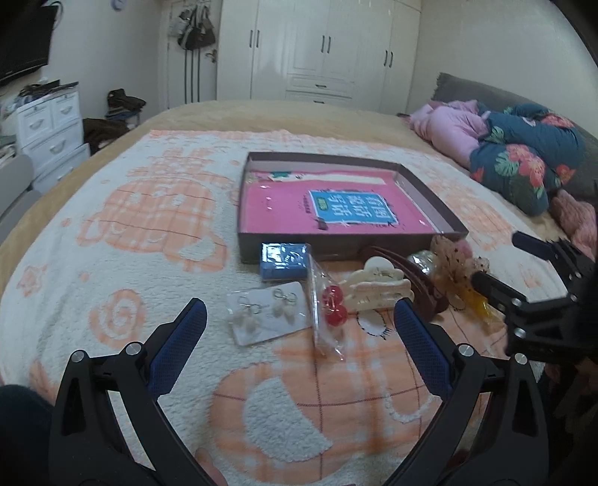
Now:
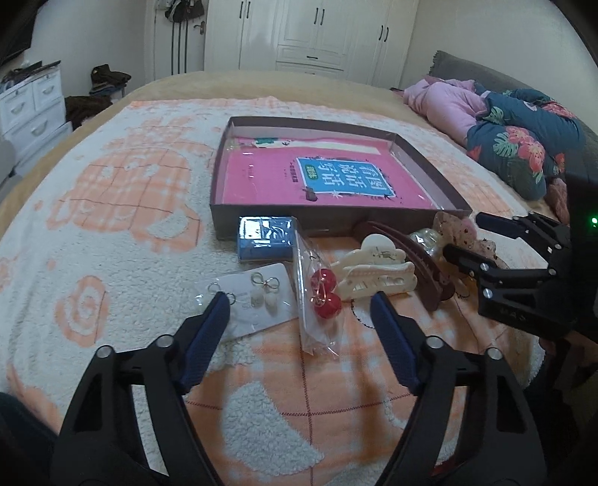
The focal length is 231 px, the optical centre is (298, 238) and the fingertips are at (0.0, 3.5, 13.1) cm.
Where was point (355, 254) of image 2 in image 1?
[359, 273]
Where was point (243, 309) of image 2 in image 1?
[266, 318]
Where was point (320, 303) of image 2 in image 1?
[330, 313]
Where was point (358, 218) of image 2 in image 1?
[363, 243]
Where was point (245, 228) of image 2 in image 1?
[268, 253]
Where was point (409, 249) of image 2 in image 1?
[407, 269]
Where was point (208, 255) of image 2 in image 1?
[234, 275]
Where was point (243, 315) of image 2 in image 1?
[266, 323]
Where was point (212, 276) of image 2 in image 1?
[240, 291]
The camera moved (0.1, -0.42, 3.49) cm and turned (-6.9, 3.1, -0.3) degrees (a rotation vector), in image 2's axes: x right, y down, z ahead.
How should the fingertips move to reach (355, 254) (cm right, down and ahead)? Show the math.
Same point in image 1: (359, 273)
Lens distortion: too large to triangulate
Estimated depth: about 16.0 cm
Right of the camera = (x - centre x) * depth / focal length = (355 - 298) * 16.0 / 231 = 3.9 cm
Down from the camera = (y - centre y) * depth / focal length = (254 - 238) * 16.0 / 231 = 1.1 cm
Offset = (right, down, depth) - fingertips = (3.9, 1.1, 16.0) - (0.0, 3.5, 13.1) = (3.9, -2.4, 2.9) cm
Between the fingers? no
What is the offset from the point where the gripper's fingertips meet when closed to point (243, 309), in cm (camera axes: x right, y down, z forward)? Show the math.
Same point in image 1: (266, 318)
Lens distortion: small
With the camera's turn undone = (266, 318) rotated by (6.9, -3.1, 0.3) degrees = (254, 288)
Parallax in y = 288 - 309 = -21 px
Pixels from centre = 288 - 238 = 50 px
Depth = (focal length * move down - pixels from centre * move ahead) / parallax = (231 * (-0.42) - 50 * 3.49) / (-21) = (-97.02 - 174.5) / (-21) = -271.52 / (-21) = 12.9 cm
Right of the camera: about -3.3 cm
Down from the camera: about 4.2 cm
Offset = (right, down, depth) - fingertips = (-3.3, 4.2, 12.9) - (0.0, 3.5, 13.1) = (-3.3, 0.7, -0.2) cm
Between the fingers? maybe
